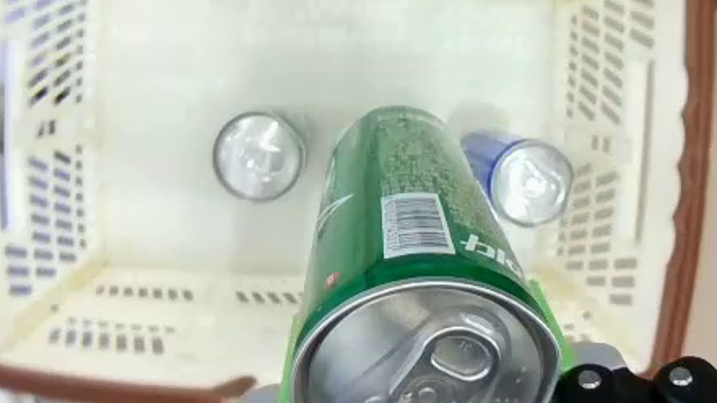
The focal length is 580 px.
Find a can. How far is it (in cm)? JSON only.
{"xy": [524, 176], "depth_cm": 34.4}
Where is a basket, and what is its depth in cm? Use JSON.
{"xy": [127, 10], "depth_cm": 42.0}
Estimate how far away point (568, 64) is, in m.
0.440
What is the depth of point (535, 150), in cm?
34.4
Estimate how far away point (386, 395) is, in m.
0.114
